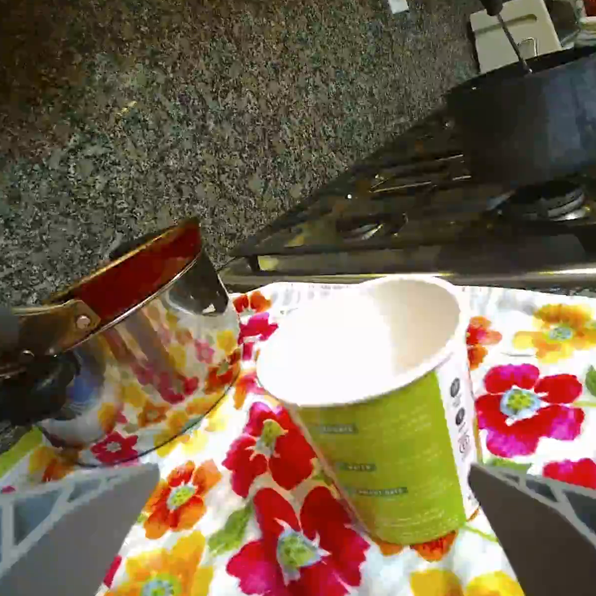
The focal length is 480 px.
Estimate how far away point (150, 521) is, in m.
0.282
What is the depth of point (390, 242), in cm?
45.9
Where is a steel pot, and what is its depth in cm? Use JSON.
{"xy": [538, 122], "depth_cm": 38.1}
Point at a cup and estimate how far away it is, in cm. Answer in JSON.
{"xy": [367, 364], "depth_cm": 22.7}
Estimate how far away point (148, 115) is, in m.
0.599
